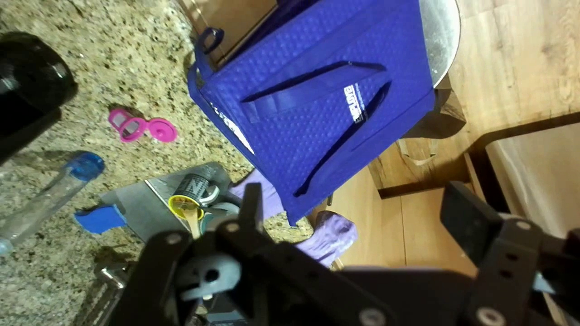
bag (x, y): column 313, row 127
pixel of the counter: column 149, row 77
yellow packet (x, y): No yellow packet in this image
